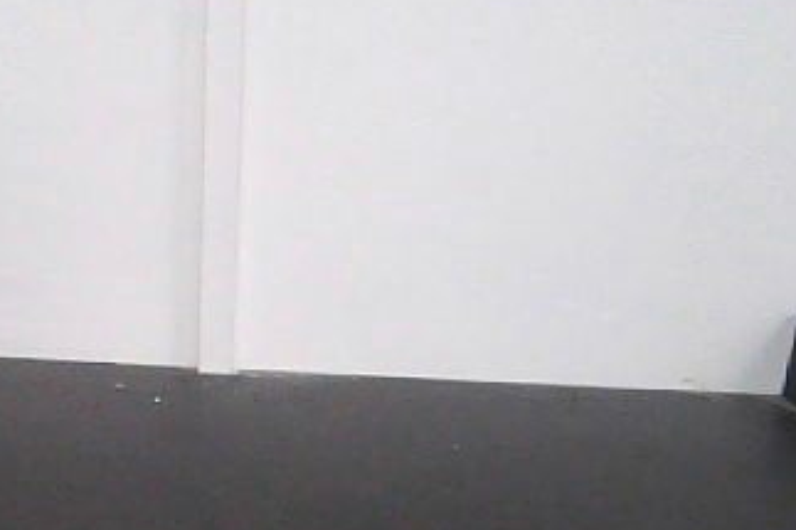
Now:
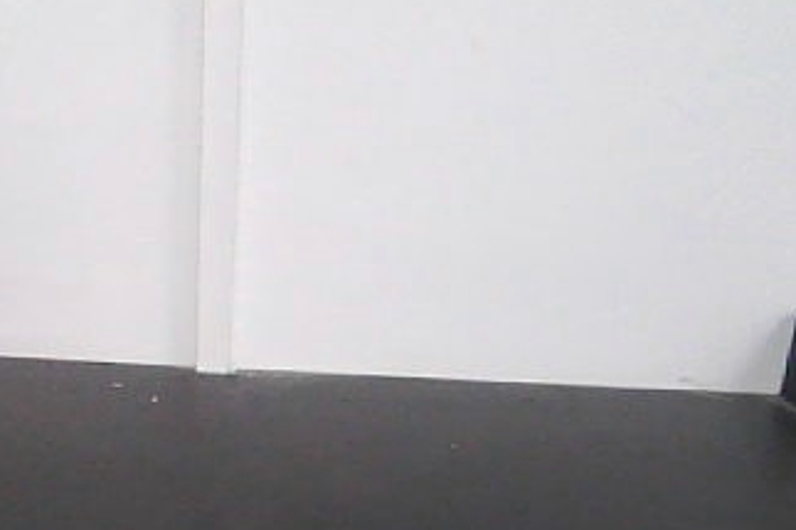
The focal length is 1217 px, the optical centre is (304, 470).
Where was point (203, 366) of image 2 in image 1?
[205, 366]
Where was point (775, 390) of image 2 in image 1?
[776, 391]
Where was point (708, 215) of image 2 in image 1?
[710, 216]
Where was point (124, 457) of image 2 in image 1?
[126, 457]
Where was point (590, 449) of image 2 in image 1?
[591, 450]
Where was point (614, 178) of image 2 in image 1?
[616, 179]
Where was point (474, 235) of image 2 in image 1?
[476, 236]
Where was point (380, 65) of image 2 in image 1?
[382, 66]
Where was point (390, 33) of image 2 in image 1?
[392, 34]
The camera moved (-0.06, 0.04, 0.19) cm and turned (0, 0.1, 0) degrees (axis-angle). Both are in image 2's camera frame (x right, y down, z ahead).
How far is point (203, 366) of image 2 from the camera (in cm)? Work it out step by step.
Match in image 1: (205, 366)
Lens distortion: small
Corrected for the turn = (205, 366) rotated by (0, -0.1, 0) degrees = (203, 366)
Shift in x = 203 - 203 = 0 px, too small to triangulate
Estimated depth ≈ 89.6 cm
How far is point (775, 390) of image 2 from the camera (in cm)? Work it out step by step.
Match in image 1: (776, 391)
Lens distortion: small
Corrected for the turn = (776, 391) rotated by (0, -0.1, 0) degrees = (774, 391)
Shift in x = 774 - 775 = -1 px, too small to triangulate
Estimated depth ≈ 91.7 cm
